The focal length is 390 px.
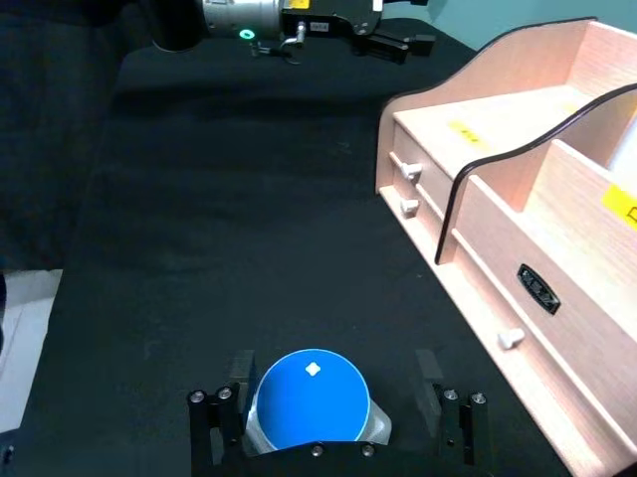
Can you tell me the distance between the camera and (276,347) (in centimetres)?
26.7

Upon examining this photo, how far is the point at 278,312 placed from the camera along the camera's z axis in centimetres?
28.8

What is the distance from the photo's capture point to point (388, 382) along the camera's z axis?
0.246 m

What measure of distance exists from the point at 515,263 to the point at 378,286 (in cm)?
10.5

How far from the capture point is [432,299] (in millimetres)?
290

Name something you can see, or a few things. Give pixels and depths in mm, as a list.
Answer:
- black tabletop (220, 220): 368 mm
- round blue-topped container (309, 397): 185 mm
- tiered storage box (518, 199): 277 mm

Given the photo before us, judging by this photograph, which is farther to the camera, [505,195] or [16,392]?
[16,392]

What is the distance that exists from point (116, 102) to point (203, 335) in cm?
44.8

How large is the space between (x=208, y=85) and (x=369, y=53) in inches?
12.45

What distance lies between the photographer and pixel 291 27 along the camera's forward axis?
386 millimetres

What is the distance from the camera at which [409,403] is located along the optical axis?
235mm

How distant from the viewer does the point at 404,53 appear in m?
0.362

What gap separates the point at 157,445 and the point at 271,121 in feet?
1.287

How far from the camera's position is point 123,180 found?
420 millimetres

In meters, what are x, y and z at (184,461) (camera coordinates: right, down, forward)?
(-0.074, 0.125, 0.218)

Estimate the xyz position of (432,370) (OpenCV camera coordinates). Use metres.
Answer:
(0.044, 0.050, 0.149)

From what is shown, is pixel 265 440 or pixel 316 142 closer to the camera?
pixel 265 440
